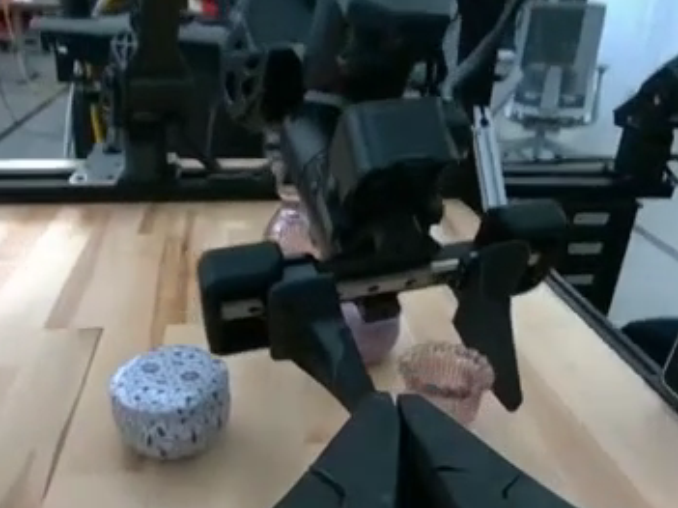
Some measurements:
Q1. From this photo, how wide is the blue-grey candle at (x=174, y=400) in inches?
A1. 2.4 in

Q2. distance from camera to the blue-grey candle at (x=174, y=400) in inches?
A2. 12.7 in

